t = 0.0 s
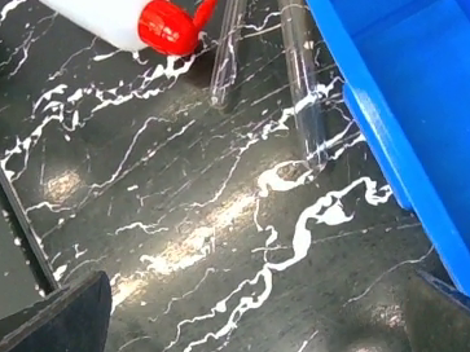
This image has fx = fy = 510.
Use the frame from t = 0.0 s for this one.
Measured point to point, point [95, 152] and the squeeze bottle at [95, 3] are 11 cm apart.
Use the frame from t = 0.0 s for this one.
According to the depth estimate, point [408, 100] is 32 cm from the camera.
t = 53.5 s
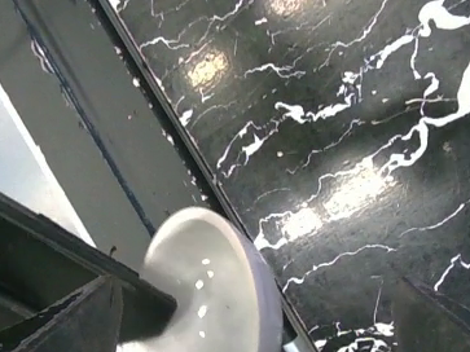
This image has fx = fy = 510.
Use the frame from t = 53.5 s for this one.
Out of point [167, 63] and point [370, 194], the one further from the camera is point [167, 63].
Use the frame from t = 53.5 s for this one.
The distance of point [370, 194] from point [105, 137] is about 21 cm.
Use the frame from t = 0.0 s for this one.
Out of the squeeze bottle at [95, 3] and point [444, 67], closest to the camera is point [444, 67].
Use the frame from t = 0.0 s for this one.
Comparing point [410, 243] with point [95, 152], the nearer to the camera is point [410, 243].
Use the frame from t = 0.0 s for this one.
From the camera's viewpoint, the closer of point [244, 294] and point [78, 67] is point [244, 294].
